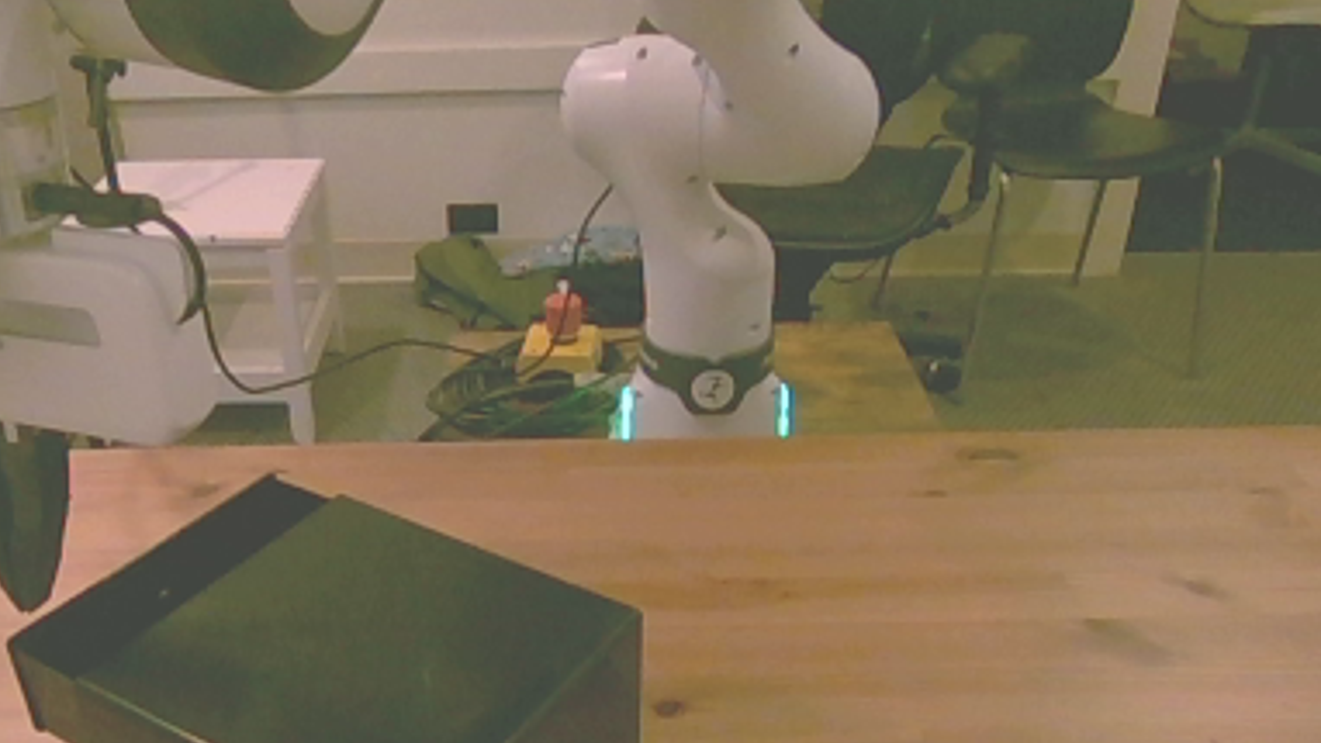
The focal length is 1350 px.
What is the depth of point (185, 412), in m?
0.520
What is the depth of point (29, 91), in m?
0.491
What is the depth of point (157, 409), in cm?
51.4
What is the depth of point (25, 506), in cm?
57.1
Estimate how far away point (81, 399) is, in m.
0.525
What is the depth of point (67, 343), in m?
0.516
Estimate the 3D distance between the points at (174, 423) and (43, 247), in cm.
8.0
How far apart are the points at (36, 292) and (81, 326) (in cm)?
2.1
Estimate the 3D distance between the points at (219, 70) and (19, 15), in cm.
7.3
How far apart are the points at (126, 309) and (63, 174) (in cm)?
6.6
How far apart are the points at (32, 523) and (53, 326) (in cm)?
10.0
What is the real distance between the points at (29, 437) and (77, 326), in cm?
6.5
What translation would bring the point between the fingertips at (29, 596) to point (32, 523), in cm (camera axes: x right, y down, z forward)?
1.3, -3.2, -3.3
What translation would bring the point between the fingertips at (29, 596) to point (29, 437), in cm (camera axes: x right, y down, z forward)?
2.0, -6.7, -5.7
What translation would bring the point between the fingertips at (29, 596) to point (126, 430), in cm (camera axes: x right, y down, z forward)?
6.8, -6.8, -8.5
